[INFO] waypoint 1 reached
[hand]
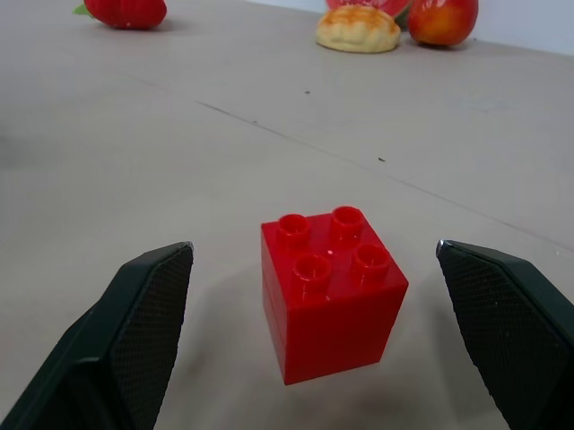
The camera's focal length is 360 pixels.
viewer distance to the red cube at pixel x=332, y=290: 8.6 cm
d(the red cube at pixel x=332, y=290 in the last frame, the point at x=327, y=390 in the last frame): 3.3 cm
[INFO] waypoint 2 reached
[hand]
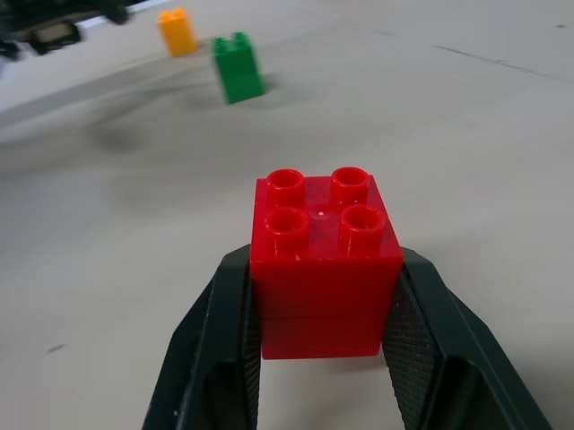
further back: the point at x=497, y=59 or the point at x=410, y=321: the point at x=497, y=59
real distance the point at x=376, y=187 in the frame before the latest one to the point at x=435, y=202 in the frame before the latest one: 2.8 cm
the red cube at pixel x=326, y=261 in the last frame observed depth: 7.0 cm
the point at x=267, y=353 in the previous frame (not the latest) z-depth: 10.5 cm
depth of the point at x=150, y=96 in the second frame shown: 30.9 cm
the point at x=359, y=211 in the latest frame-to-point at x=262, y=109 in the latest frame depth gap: 17.7 cm
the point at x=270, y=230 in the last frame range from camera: 7.0 cm
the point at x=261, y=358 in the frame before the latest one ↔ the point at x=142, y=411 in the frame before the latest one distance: 4.4 cm
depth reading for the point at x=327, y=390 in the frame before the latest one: 9.9 cm
